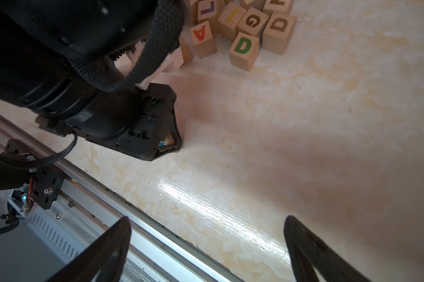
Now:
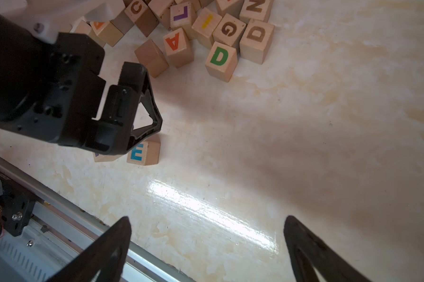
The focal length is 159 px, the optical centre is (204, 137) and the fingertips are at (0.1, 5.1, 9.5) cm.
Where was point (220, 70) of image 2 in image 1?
[243, 58]
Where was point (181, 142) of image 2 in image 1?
[202, 126]
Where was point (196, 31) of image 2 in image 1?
[221, 23]
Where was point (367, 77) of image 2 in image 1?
[388, 66]
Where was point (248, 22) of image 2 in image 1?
[271, 14]
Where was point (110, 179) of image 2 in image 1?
[134, 159]
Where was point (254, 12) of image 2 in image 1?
[277, 5]
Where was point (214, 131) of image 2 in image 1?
[234, 116]
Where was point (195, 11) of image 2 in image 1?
[220, 7]
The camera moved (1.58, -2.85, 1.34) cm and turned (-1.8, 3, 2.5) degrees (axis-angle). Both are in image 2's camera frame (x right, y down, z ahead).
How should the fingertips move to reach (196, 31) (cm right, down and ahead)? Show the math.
Match in image 1: (221, 23)
Lens distortion: small, but non-square pixels can throw off triangulation
Estimated depth: about 20.1 cm
Right of the camera: about -1.0 cm
Down from the camera: about -12.6 cm
From the fingertips = (right, down, depth) - fingertips = (-1.0, -12.6, 20.1) - (0.1, 5.1, 9.5) = (-1.1, -17.7, 10.6) cm
If I closed now, would that point be between the fingertips? no
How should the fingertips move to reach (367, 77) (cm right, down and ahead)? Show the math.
Match in image 1: (388, 66)
Lens distortion: small
With the camera's turn undone = (388, 66) rotated by (1.8, -3, -2.5) degrees = (369, 57)
Shift in y = 57 - 77 = -20 px
Pixels from centre = 57 - 137 = -80 px
Depth = (focal length * move down - pixels from centre * move ahead) / shift = (159 * (-2.85) - (-80) * 1.34) / (-20) = (-453.15 - (-107.2)) / (-20) = -345.95 / (-20) = 17.3 cm
Right of the camera: about 17.8 cm
Down from the camera: about -6.1 cm
From the fingertips = (right, down, depth) - fingertips = (17.8, -6.1, 17.3) - (0.1, 5.1, 9.5) = (17.7, -11.2, 7.8) cm
If I closed now, would that point be between the fingertips? no
